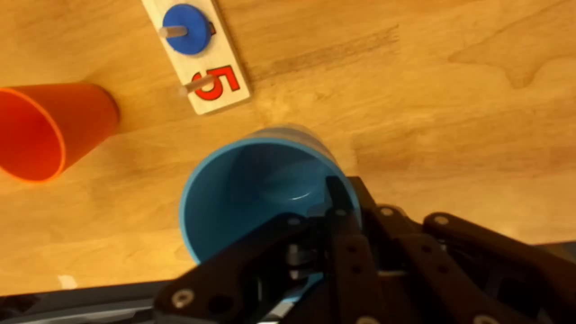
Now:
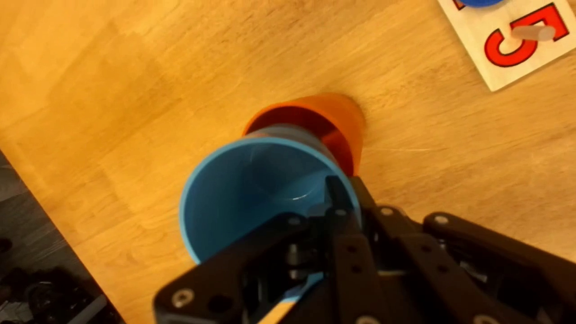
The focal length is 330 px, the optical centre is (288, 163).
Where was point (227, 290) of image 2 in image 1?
on the gripper
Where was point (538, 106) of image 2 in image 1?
[232, 131]
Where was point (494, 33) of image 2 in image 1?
[196, 74]
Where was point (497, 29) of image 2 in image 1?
[198, 72]
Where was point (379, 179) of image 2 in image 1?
[131, 161]
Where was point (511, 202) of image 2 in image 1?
hidden
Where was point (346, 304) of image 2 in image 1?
on the gripper
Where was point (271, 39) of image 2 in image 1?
[40, 24]
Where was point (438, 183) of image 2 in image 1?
[172, 172]
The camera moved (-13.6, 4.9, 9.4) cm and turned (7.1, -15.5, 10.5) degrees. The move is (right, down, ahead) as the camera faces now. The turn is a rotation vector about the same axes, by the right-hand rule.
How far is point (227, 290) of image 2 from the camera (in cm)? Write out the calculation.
Same point in image 1: it moves with the camera, so can't triangulate
Estimated depth: about 8.7 cm
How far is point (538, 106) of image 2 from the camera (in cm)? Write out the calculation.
Same point in image 1: (232, 131)
Lens distortion: small
Corrected for the turn = (232, 131) rotated by (-7.1, 15.5, -10.5) degrees = (320, 175)
Parallax in x = 320 - 538 = -218 px
Pixels from centre = 320 - 288 = 32 px
Depth = (focal length * move right - pixels from centre * move ahead) / parallax = (330 * (-13.6) - 32 * 9.4) / (-218) = (-4488 - 300.8) / (-218) = -4788.8 / (-218) = 22.0 cm
